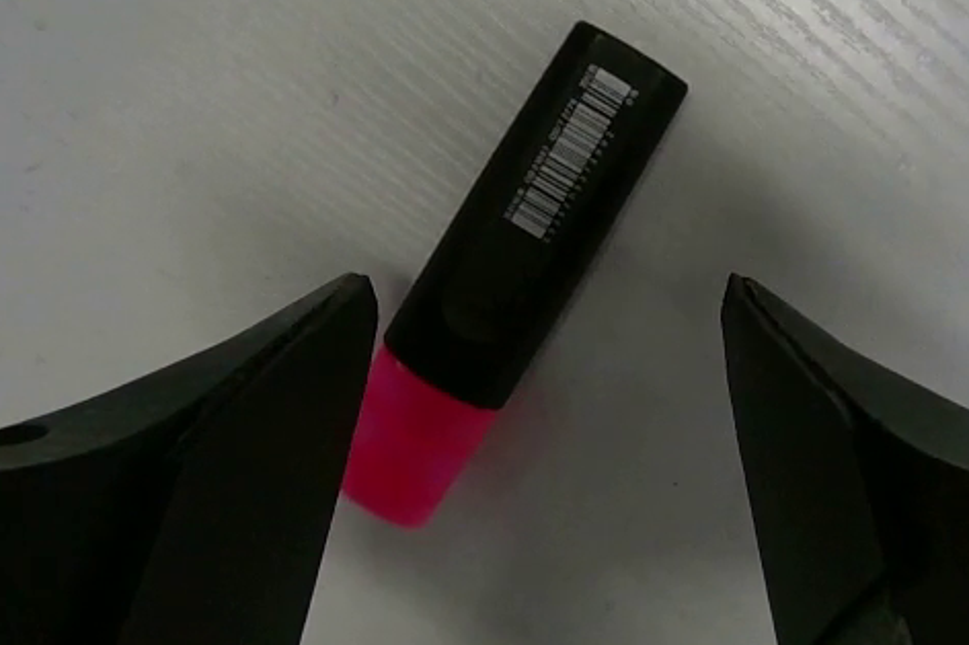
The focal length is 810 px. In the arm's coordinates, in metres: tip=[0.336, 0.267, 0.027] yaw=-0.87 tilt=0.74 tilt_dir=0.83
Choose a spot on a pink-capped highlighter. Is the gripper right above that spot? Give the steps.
Pink-capped highlighter: pixel (483, 307)
Where the gripper would land: (547, 296)
Gap right in the image: about -0.011 m
Gap up in the image: about -0.002 m
Image right, in the arm's axes = (cos(yaw), sin(yaw)) = (cos(-0.87), sin(-0.87)) = (0.645, -0.764)
Image up, in the arm's axes = (-sin(yaw), cos(yaw)) = (0.764, 0.645)
Move = gap right * image right + gap up * image up = -0.011 * (0.645, -0.764) + (-0.002) * (0.764, 0.645) = (-0.009, 0.007) m
New position = tip + move = (0.336, 0.267) + (-0.009, 0.007) = (0.327, 0.274) m
Length of the move = sqrt((-0.009)^2 + 0.007^2) = 0.011 m
Lined up (within 0.02 m)? 0.011 < 0.02, so yes
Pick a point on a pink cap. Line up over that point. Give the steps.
Pink cap: pixel (413, 440)
Where the gripper would land: (547, 296)
Gap right in the image: about -0.026 m
Gap up in the image: about -0.029 m
Image right, in the arm's axes = (cos(yaw), sin(yaw)) = (cos(-0.87), sin(-0.87)) = (0.645, -0.764)
Image up, in the arm's axes = (-sin(yaw), cos(yaw)) = (0.764, 0.645)
Move = gap right * image right + gap up * image up = -0.026 * (0.645, -0.764) + (-0.029) * (0.764, 0.645) = (-0.039, 0.001) m
New position = tip + move = (0.336, 0.267) + (-0.039, 0.001) = (0.297, 0.268) m
Length of the move = sqrt((-0.039)^2 + 0.001^2) = 0.039 m
Already lined up (within 0.02 m)? 0.039 >= 0.02, so no
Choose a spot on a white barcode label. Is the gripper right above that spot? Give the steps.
White barcode label: pixel (577, 134)
Where the gripper would land: (547, 296)
Gap right in the image: about 0.006 m
Gap up in the image: about 0.030 m
Image right, in the arm's axes = (cos(yaw), sin(yaw)) = (cos(-0.87), sin(-0.87)) = (0.645, -0.764)
Image up, in the arm's axes = (-sin(yaw), cos(yaw)) = (0.764, 0.645)
Move = gap right * image right + gap up * image up = 0.006 * (0.645, -0.764) + 0.030 * (0.764, 0.645) = (0.027, 0.015) m
New position = tip + move = (0.336, 0.267) + (0.027, 0.015) = (0.363, 0.282) m
Length of the move = sqrt(0.027^2 + 0.015^2) = 0.031 m
Lined up (within 0.02 m)? 0.031 >= 0.02, so no
